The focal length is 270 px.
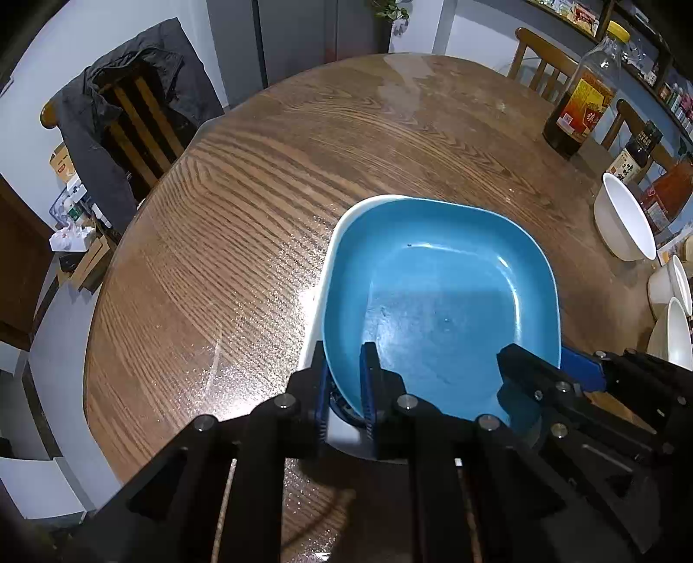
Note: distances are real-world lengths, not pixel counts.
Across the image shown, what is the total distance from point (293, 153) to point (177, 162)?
4.86 inches

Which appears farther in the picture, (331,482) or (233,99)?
(233,99)

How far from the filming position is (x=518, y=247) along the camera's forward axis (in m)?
0.136

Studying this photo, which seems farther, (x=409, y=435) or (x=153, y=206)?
(x=153, y=206)

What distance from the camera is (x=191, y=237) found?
171 mm

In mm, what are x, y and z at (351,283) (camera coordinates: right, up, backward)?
(2, 0, -140)

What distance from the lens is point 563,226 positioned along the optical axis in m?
0.196

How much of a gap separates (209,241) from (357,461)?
172 millimetres

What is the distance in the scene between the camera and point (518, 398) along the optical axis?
0.111 metres

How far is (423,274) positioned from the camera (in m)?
0.147

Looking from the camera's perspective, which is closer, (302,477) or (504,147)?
(302,477)

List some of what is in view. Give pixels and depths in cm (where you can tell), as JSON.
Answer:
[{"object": "white plate", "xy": [323, 286], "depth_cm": 12.4}, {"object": "blue rounded-square plate", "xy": [442, 303], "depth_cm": 14.0}, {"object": "dark jacket", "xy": [81, 115]}]

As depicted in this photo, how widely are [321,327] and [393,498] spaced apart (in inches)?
4.27

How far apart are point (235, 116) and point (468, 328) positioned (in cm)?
30.4

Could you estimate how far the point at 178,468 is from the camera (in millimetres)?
49

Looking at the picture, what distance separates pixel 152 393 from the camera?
0.416ft

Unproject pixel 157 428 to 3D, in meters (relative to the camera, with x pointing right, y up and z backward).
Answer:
(-0.121, -0.092, -0.118)

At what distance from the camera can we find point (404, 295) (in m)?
0.142
